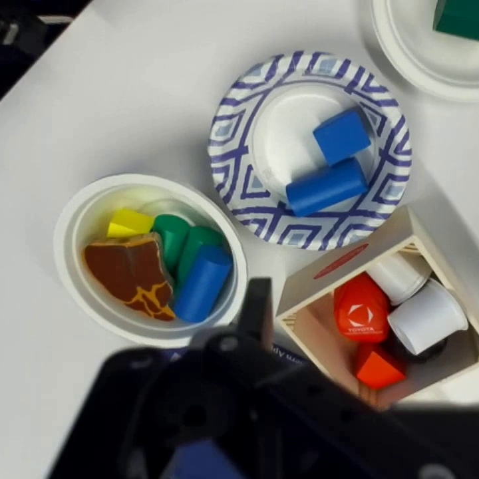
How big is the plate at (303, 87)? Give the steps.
Real size ≈ 15.0 cm
Edges: (210, 130), (410, 169)
Size in pixels = √((410 - 210)² + (169 - 130)²) = 204 px
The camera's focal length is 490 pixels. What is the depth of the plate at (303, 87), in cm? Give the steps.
Depth = focal length · real size / size in pixels = 490 · 15.0 / 204 = 36.0 cm
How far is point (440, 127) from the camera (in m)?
0.38
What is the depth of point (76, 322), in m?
0.49
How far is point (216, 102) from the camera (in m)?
0.39
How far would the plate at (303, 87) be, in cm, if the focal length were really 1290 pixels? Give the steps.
Depth = focal length · real size / size in pixels = 1290 · 15.0 / 204 = 94.9 cm
